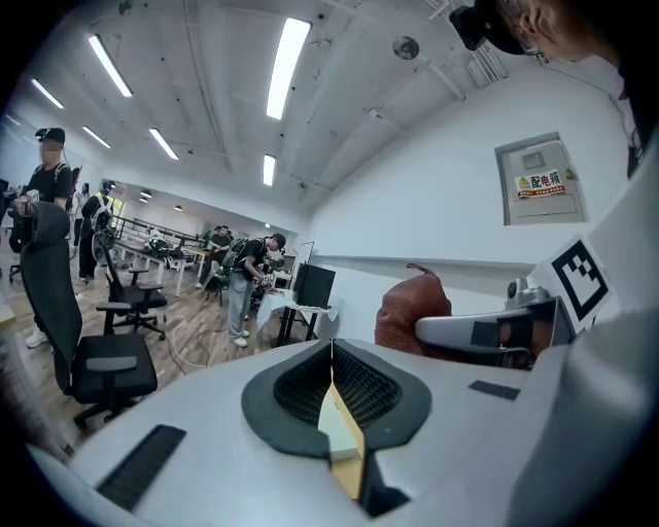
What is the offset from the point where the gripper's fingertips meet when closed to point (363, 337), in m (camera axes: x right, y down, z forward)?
(0.347, 0.738, 1.423)

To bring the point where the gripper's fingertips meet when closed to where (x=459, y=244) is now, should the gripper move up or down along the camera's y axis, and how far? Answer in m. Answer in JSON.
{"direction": "up", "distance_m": 0.168}

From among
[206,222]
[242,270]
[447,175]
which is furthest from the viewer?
[206,222]

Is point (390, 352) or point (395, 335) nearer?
point (390, 352)

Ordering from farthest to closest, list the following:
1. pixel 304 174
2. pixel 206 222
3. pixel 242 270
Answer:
1. pixel 206 222
2. pixel 304 174
3. pixel 242 270

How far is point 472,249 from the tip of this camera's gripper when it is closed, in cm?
104.9

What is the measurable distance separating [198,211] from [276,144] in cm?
349.0

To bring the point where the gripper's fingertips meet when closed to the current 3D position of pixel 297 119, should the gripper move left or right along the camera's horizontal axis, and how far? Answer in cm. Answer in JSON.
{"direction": "left", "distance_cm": 55.0}

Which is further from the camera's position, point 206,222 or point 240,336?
point 206,222

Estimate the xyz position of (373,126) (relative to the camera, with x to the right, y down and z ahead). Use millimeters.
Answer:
(559, -1788, 1609)

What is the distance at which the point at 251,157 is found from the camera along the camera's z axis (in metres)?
3.22

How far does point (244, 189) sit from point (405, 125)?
4533 millimetres

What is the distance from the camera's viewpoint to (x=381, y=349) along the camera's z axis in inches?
3.36

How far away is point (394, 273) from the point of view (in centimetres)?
143.5

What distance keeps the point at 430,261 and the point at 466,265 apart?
0.27m

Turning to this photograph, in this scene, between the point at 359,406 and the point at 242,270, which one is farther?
the point at 242,270

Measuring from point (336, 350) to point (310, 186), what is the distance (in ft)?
13.55

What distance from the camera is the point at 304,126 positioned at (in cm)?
207.7

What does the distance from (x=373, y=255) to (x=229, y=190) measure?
4.78 m

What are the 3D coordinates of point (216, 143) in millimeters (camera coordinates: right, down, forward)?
(-2787, -2925, 2743)

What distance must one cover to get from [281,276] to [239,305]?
2870mm

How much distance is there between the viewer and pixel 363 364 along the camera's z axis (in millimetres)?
73

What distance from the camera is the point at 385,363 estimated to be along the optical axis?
0.07 metres

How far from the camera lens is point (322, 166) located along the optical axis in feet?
9.91

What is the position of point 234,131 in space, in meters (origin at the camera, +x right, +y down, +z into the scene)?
(-2.000, -2.738, 2.347)

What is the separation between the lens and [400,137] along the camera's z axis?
1635mm

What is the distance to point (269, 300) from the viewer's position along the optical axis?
178.9cm
